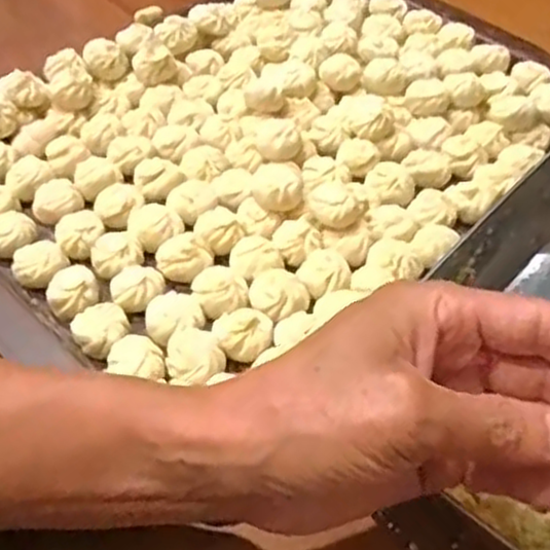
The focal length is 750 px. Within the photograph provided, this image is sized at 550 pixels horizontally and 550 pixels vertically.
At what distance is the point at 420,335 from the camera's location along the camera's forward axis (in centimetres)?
25.7

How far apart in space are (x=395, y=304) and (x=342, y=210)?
0.504ft

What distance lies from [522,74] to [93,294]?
1.072 feet

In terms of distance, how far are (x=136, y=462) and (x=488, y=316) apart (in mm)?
131

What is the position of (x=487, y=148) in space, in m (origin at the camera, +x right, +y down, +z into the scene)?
(0.135, -0.081, 0.477)

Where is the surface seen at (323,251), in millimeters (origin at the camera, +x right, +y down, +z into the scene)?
(26, -13, 405)

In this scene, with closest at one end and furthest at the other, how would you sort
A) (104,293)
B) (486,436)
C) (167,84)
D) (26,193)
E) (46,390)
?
(486,436) → (46,390) → (104,293) → (26,193) → (167,84)

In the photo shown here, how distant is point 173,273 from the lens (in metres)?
0.400

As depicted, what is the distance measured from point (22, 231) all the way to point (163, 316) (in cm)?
10.1

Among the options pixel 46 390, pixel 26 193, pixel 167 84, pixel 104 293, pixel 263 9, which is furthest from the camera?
pixel 263 9

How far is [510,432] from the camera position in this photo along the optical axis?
0.802 feet

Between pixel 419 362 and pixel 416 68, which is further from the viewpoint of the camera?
pixel 416 68

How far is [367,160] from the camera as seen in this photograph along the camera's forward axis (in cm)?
46.1

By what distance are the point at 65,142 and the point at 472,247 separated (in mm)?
253

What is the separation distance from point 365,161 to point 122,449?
261 mm

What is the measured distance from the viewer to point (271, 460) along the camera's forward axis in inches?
9.47

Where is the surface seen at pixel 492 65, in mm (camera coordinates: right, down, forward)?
(151, -146, 518)

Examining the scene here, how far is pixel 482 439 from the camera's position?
242 mm

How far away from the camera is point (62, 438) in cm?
27.0

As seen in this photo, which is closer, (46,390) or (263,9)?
(46,390)

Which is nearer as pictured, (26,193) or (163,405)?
(163,405)

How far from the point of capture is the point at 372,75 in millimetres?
504

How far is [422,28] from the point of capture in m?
0.543
